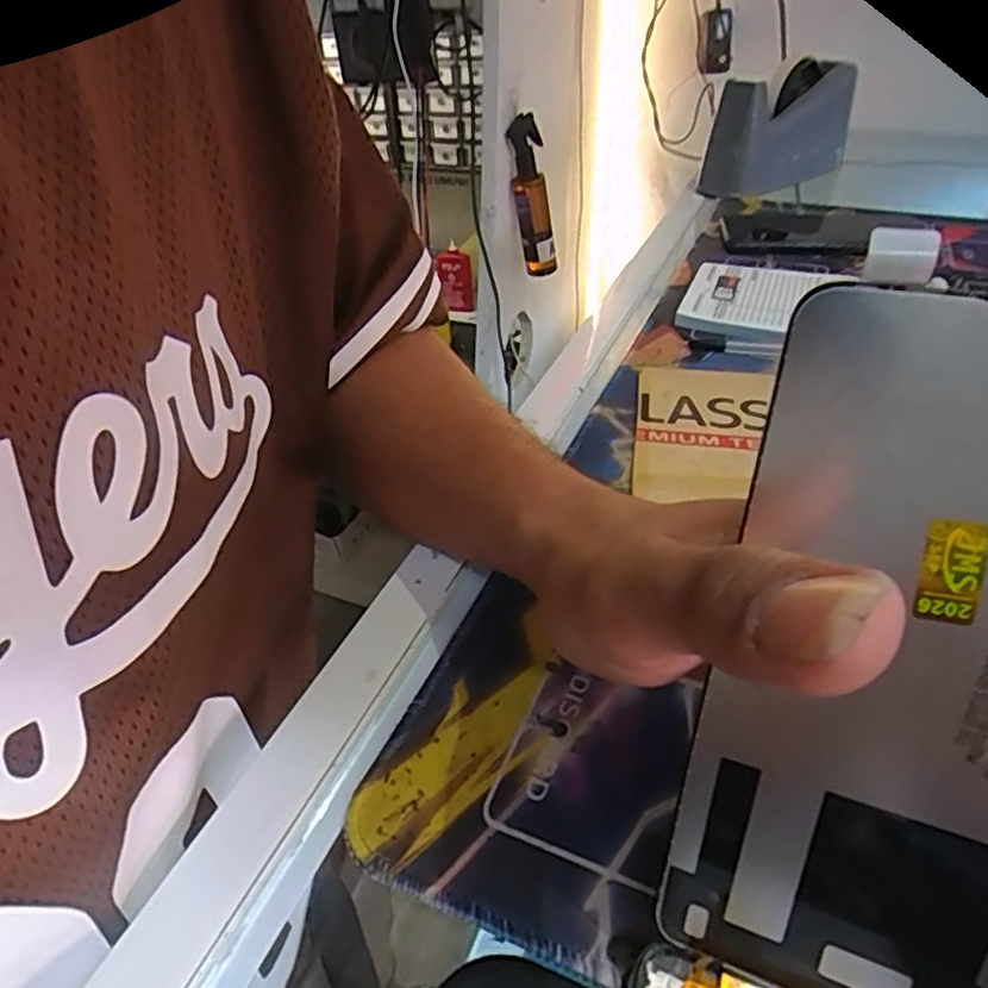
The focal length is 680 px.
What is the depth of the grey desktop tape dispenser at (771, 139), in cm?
63.7
